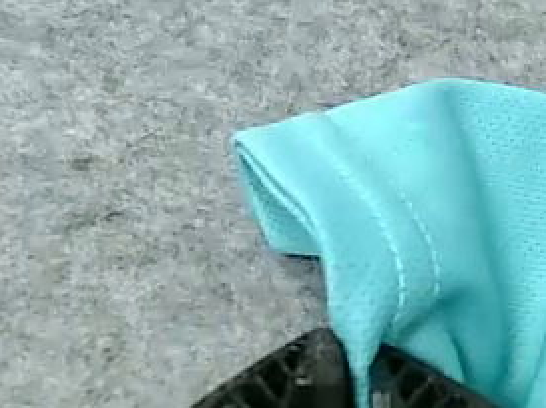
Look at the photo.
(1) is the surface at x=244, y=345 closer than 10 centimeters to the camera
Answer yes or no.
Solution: no
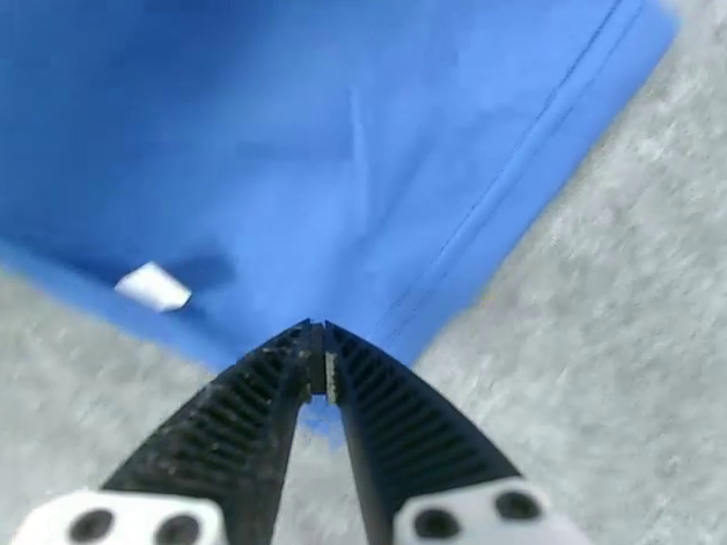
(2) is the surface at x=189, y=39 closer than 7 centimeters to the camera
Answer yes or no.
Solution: no
